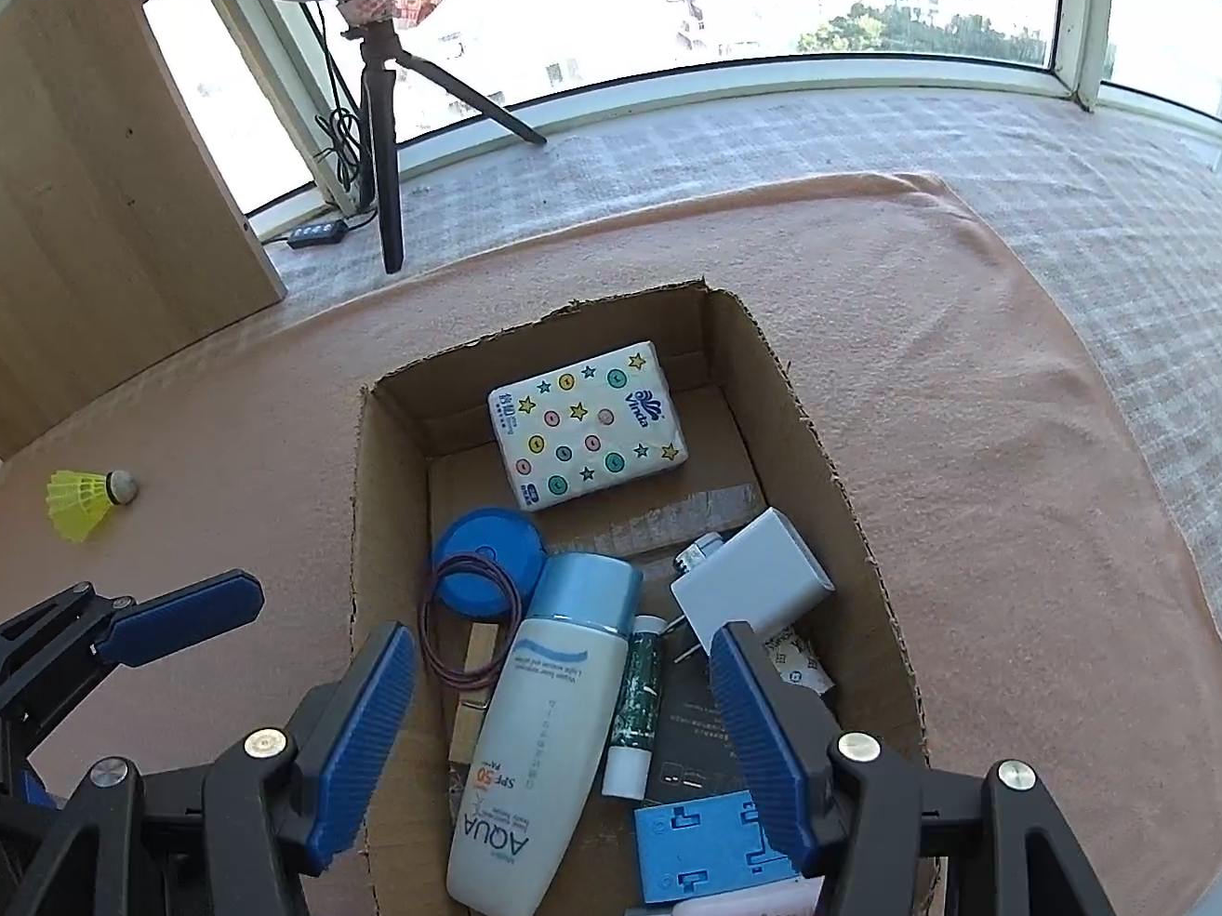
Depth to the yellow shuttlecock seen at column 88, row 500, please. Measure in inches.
About 13.3in.
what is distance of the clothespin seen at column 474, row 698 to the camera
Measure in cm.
About 21.6cm.
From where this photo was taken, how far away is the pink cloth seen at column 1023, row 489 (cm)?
About 21.1cm.
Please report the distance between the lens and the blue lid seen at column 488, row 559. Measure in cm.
About 23.5cm.
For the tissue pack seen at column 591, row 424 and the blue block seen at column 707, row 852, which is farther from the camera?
The tissue pack.
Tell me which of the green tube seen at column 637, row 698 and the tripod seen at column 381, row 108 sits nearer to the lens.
The green tube.
